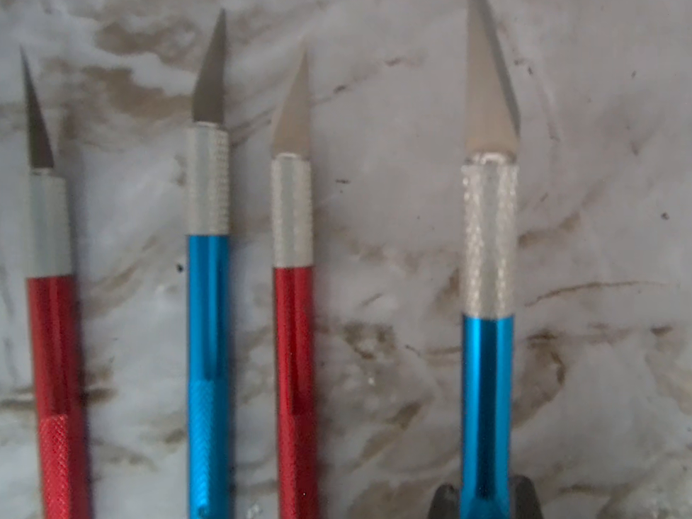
Query: Estimate the distance from the camera to the bared knives @ (207, 348). In centimeters, please.
Result: The camera is separated from the bared knives @ (207, 348) by 10.9 centimetres.
Query: Camera-to-point at (375, 441) range? In centimeters, please.
Result: The camera depth at the point at (375, 441) is 10.3 centimetres.
Query: How far does the bared knives @ (207, 348) sit from the point at (225, 393)? In centimeters, please.
Result: The straight-line distance between the point at (225, 393) and the bared knives @ (207, 348) is 1.0 centimetres.
Query: camera to the point at (278, 173) distance pls
In centimeters, please.
Result: The point at (278, 173) has a depth from the camera of 10.3 centimetres.
Query: Quick one: depth of the point at (148, 150)? In centimeters, please.
Result: The z-distance from the camera to the point at (148, 150) is 11.6 centimetres.
Query: What depth would a depth sensor at the camera report for the point at (219, 100)? In centimeters, please.
Result: The distance from the camera to the point at (219, 100) is 10.9 centimetres.
